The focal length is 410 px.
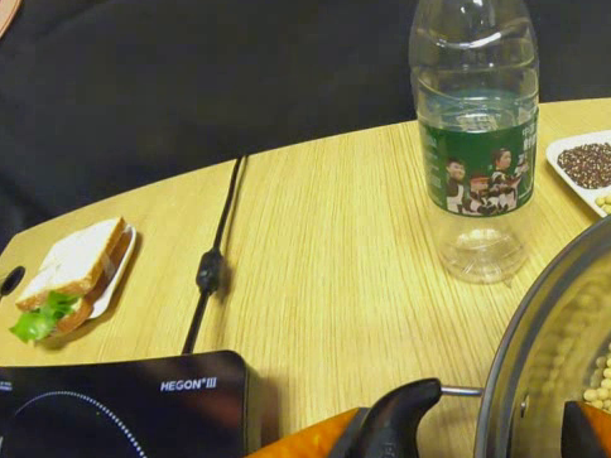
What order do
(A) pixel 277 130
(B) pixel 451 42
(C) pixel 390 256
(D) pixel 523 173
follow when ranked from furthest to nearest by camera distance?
(A) pixel 277 130
(C) pixel 390 256
(D) pixel 523 173
(B) pixel 451 42

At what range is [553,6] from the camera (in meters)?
0.344

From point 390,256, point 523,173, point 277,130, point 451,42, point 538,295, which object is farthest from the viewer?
point 277,130

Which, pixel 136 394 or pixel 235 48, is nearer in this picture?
pixel 136 394

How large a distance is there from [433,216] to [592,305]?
4.43 inches

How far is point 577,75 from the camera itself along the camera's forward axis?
401 millimetres

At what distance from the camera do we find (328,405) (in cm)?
20.9

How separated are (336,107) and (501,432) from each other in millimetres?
449

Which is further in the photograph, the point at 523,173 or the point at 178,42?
the point at 178,42

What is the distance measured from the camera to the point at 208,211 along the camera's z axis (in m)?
0.427

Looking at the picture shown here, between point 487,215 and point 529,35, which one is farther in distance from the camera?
point 487,215

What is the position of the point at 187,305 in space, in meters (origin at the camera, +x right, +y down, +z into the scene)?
(-0.100, 0.067, 0.316)

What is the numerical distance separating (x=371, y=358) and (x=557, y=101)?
1.460 ft

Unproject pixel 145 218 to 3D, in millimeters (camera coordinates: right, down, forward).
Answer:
(-198, -14, 465)

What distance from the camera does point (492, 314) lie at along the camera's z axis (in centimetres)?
22.2

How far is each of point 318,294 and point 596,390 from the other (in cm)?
19.2

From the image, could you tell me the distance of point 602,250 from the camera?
13.8 centimetres

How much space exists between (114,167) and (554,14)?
654 mm

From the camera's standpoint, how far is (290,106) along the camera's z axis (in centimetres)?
48.5

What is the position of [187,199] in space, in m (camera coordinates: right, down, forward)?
(-0.143, -0.038, 0.468)

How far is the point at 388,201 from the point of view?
13.75 inches

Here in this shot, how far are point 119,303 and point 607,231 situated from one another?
1.258 ft

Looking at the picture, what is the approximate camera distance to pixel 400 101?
0.466m
